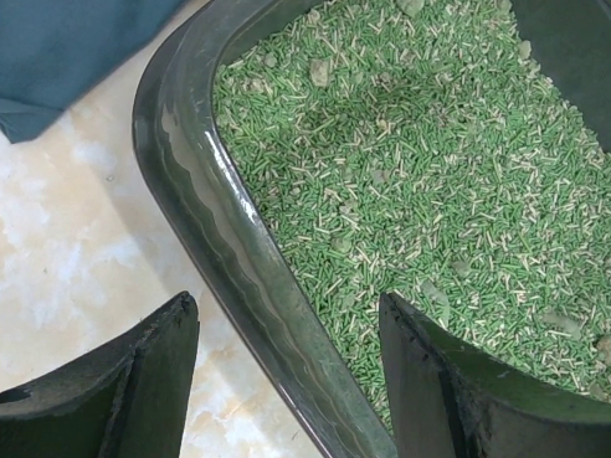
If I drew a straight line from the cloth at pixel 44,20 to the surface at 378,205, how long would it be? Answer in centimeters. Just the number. 20.4
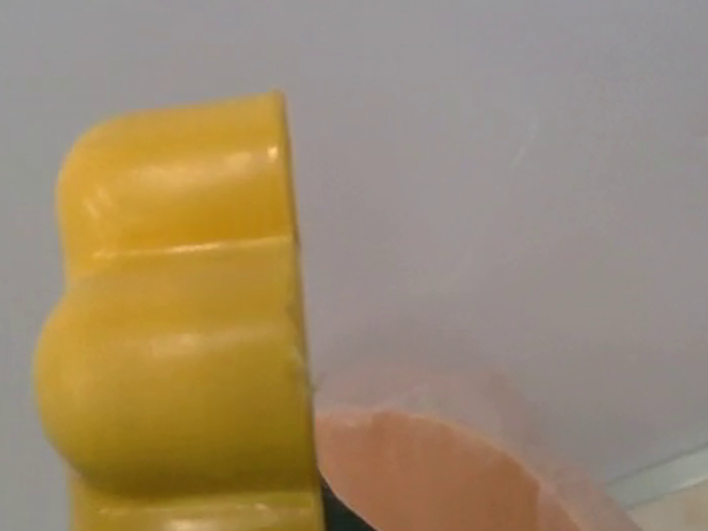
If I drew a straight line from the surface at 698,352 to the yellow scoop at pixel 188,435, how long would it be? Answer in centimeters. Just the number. 46.0
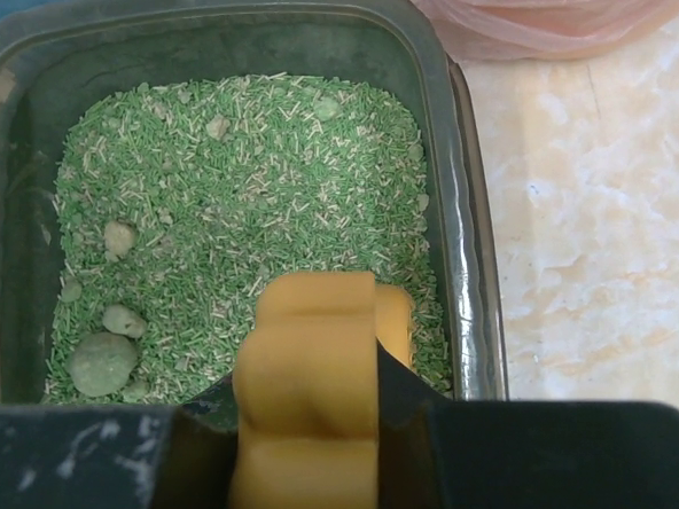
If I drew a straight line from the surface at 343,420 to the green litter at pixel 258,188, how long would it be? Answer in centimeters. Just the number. 22.5
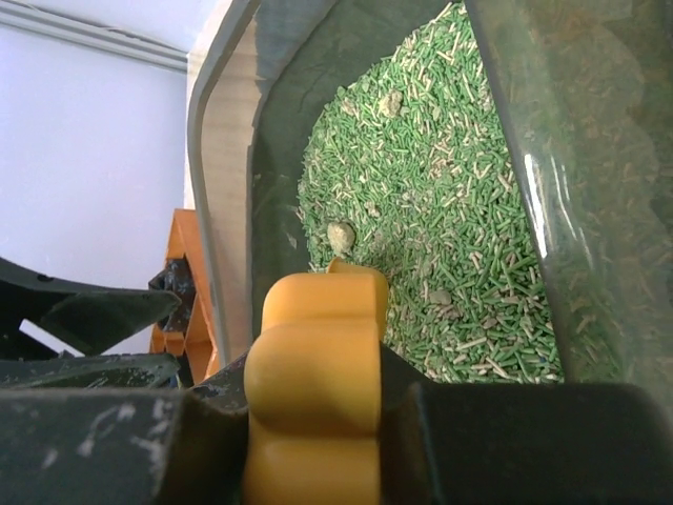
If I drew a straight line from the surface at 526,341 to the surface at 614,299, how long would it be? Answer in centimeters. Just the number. 8.5
